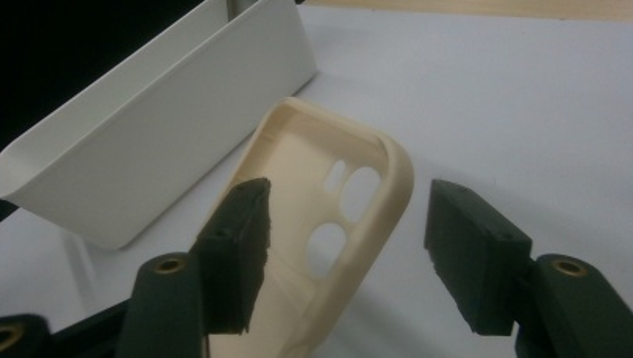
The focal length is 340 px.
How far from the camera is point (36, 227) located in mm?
368

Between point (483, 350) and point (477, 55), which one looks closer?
point (483, 350)

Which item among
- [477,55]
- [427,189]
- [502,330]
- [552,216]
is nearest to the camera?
[502,330]

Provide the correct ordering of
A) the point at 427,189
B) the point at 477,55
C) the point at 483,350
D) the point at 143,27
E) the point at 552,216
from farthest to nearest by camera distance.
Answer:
1. the point at 143,27
2. the point at 477,55
3. the point at 427,189
4. the point at 552,216
5. the point at 483,350

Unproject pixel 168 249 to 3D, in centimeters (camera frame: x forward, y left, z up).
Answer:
(27.1, 11.8, -5.6)

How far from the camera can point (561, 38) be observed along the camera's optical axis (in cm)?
25.9

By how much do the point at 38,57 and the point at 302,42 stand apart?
0.585 m

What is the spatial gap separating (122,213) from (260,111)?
0.478ft

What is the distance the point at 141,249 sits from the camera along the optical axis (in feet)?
0.926

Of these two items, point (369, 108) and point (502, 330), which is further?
point (369, 108)

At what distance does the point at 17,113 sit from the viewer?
627 millimetres

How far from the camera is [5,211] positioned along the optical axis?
433 mm

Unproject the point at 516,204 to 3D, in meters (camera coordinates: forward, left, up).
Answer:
(0.191, -0.113, -0.014)

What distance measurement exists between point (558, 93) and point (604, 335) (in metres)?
0.231

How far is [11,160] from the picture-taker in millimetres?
283

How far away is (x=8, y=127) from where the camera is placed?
0.625 meters

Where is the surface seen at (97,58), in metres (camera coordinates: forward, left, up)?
(0.682, 0.440, 0.242)

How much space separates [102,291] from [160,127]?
138 mm

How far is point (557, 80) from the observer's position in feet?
0.771

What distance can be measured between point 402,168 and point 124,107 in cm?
22.3

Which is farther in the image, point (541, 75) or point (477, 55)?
point (477, 55)

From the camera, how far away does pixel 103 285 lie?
0.271 metres

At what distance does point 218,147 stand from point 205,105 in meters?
0.041
